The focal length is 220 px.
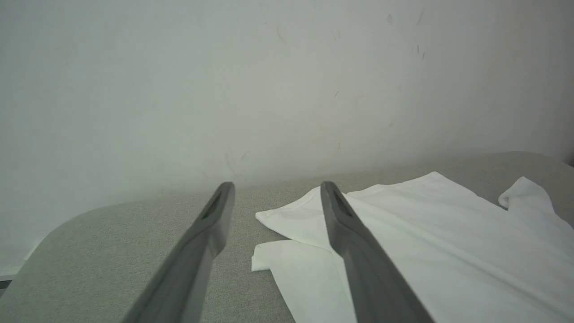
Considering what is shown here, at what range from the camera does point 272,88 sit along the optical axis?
16.11 inches

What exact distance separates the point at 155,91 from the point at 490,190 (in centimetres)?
59.3

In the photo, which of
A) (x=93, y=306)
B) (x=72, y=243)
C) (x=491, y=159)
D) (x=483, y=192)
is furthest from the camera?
(x=491, y=159)

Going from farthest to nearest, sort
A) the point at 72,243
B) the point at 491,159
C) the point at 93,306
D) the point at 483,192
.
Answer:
the point at 491,159 > the point at 483,192 > the point at 72,243 > the point at 93,306

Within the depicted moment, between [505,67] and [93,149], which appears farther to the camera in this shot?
[505,67]

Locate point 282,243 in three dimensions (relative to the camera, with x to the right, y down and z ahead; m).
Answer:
(-0.004, 0.113, 0.279)

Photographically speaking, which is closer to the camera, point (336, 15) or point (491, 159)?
point (336, 15)

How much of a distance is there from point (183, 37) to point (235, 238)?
1.013 feet

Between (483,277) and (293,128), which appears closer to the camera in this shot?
(483,277)

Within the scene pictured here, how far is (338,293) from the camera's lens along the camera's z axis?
225 mm

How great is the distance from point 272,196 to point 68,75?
14.72 inches

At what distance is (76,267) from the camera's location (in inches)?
10.28

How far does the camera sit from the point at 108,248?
284 mm

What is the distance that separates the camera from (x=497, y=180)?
0.387m

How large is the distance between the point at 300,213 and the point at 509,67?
609mm

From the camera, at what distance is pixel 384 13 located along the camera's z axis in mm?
372

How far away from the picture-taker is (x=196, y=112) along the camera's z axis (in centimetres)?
40.7

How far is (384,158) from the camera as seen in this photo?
573mm

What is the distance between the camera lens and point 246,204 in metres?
0.347

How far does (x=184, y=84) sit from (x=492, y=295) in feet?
1.635

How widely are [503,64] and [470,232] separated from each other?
1.478ft

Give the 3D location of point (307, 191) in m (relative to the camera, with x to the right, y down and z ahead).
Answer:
(0.036, 0.060, 0.364)

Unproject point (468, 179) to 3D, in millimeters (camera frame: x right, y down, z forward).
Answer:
(330, 45, 388)
